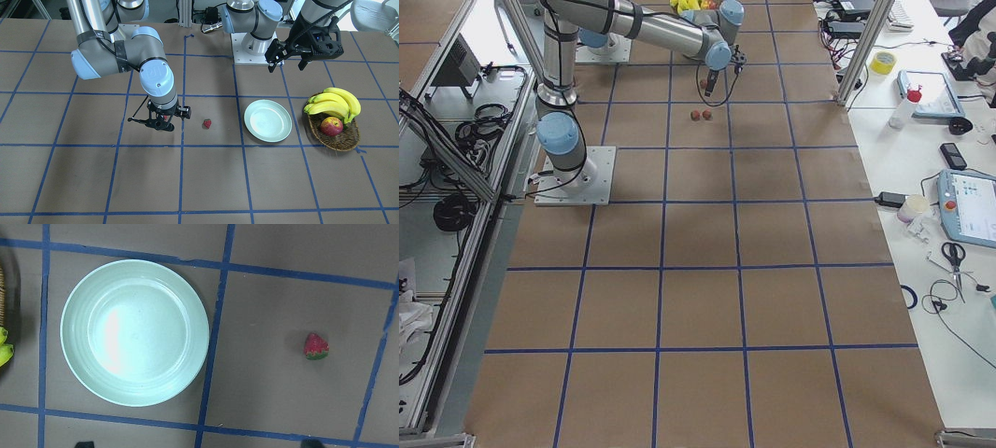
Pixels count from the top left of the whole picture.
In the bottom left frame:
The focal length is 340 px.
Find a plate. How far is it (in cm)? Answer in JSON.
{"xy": [134, 331], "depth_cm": 46.4}
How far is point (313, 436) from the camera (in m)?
0.52
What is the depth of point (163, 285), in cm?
44.5
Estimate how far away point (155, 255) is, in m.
0.45
